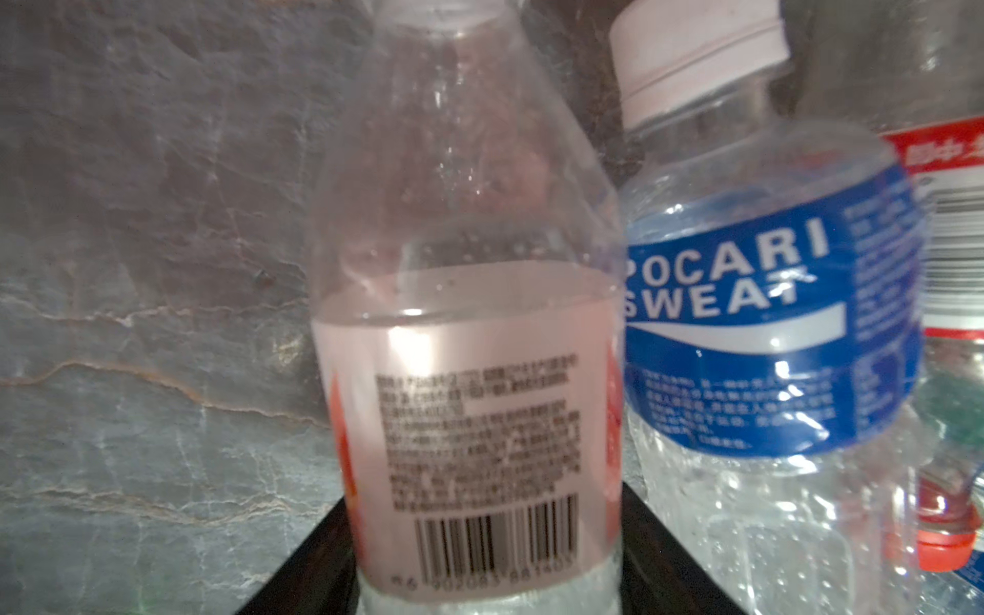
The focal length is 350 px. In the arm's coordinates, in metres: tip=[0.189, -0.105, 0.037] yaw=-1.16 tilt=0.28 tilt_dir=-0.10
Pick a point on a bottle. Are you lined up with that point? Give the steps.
Bottle: at (774, 216)
Where the gripper would land: (472, 436)
Error right in the picture ≈ 0.044 m
Error up in the picture ≈ 0.071 m
Picture right, in the arm's axes = (cos(yaw), sin(yaw)) = (cos(-1.16), sin(-1.16)) = (0.399, -0.917)
Picture up, in the arm's axes = (-sin(yaw), cos(yaw)) = (0.917, 0.399)
Move = error right × picture right + error up × picture up = 0.044 × (0.399, -0.917) + 0.071 × (0.917, 0.399) = (0.083, -0.012) m
New position = tip + move = (0.189, -0.105) + (0.083, -0.012) = (0.272, -0.117) m
Distance to move = √(0.083² + (-0.012)²) = 0.084 m
Lined up (within 0.02 m)? 0.084 ≥ 0.02, so no
